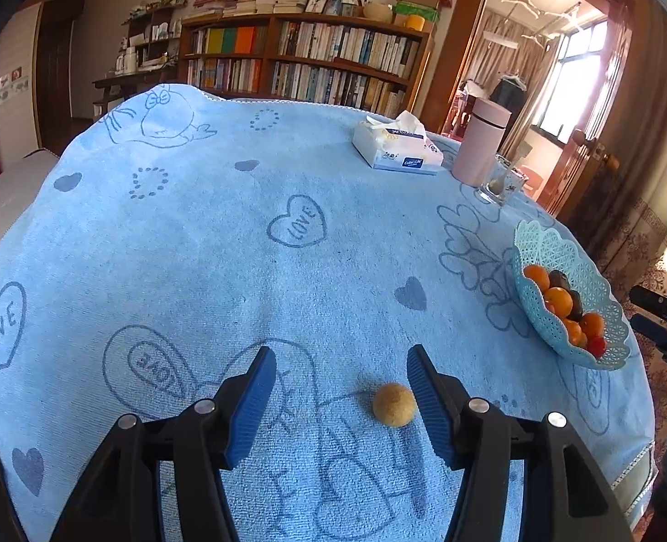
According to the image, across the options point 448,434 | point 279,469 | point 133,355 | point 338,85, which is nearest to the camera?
point 448,434

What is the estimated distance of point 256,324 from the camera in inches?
7.40

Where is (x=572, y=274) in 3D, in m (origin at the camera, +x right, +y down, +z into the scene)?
(0.337, 0.002, 0.291)

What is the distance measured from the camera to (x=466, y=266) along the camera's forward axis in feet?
0.93

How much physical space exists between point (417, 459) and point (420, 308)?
126 millimetres

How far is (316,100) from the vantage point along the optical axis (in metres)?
1.32

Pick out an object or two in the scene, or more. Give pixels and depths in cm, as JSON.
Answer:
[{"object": "blue towel", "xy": [207, 252], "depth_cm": 22.3}, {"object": "tan round fruit", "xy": [393, 405], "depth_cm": 14.5}]

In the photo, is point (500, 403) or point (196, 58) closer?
point (500, 403)

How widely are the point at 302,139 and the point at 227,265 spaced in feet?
0.92

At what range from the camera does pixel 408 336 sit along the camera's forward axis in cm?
20.7

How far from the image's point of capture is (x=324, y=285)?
0.742ft

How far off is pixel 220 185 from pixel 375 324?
0.22m

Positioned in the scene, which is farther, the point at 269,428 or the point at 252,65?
the point at 252,65

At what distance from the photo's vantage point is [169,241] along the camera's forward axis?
22.0 cm

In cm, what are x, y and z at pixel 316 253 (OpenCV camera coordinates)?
(-1.5, -1.6, 25.0)

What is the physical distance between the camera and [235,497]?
0.348 feet

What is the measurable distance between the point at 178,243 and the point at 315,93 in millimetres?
1424

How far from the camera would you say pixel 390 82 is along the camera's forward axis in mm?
1106
